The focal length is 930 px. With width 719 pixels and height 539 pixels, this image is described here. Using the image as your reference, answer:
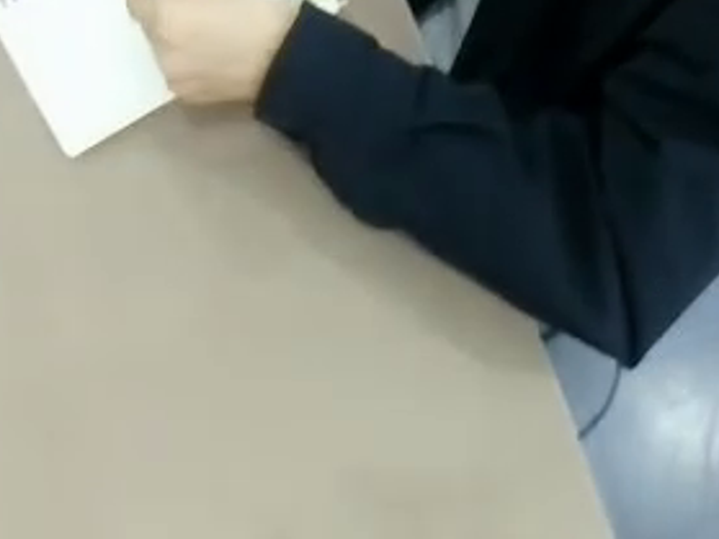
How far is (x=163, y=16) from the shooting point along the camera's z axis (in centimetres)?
53.5

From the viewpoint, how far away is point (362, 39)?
0.532 metres

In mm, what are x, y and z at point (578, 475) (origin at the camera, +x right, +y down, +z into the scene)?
(132, 123, 547)

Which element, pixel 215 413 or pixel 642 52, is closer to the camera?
pixel 642 52

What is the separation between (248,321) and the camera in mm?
565

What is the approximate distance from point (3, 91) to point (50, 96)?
3.5 cm

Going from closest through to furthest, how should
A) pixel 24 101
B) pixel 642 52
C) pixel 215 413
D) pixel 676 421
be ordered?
pixel 642 52 → pixel 215 413 → pixel 24 101 → pixel 676 421

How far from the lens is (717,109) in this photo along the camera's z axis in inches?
18.40

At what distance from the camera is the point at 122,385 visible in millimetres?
550

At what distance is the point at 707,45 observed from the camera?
18.44 inches

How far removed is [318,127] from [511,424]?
0.209 metres

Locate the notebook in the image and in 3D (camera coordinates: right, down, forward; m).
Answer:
(88, 39), at (-0.185, -0.160, 0.617)

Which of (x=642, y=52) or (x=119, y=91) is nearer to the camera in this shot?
(x=642, y=52)

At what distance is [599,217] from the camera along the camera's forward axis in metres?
0.509

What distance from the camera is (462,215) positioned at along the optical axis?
1.708 ft

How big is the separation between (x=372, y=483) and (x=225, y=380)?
10.7cm

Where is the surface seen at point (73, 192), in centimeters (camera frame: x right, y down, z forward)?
(-18.3, -5.2, 58.6)

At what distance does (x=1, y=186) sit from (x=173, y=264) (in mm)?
131
